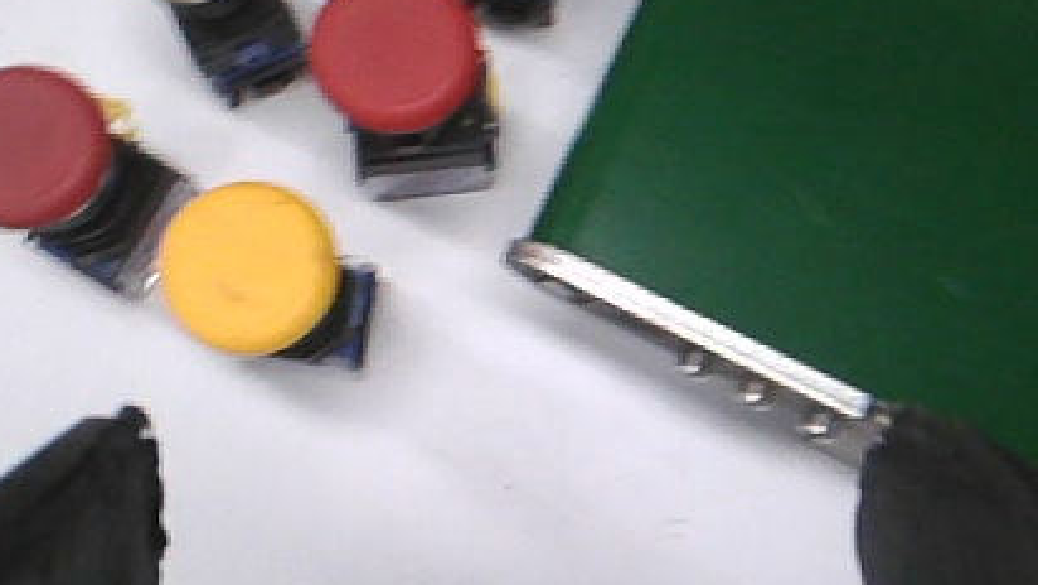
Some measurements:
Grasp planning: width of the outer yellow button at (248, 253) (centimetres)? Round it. 4 cm.
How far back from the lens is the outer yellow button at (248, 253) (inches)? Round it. 10 in.
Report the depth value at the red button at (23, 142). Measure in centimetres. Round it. 27 cm.
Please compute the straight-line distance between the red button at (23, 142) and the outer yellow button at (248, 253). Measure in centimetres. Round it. 6 cm.
